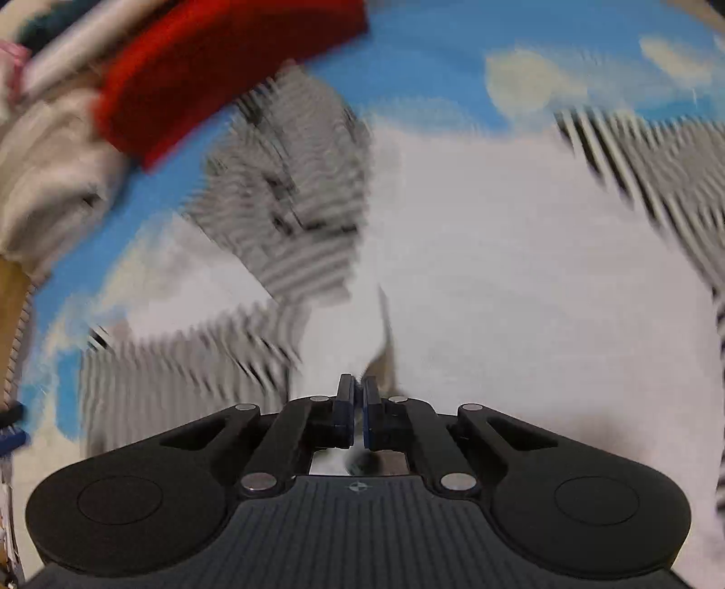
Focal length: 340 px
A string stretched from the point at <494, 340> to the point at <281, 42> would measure 63.7 cm.
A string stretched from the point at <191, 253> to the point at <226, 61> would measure 43.3 cm.
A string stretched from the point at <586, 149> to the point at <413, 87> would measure 23.2 cm.
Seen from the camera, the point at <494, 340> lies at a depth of 19.7 cm.
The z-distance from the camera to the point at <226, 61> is 48.4 cm.
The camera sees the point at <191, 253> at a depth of 33.7 cm.
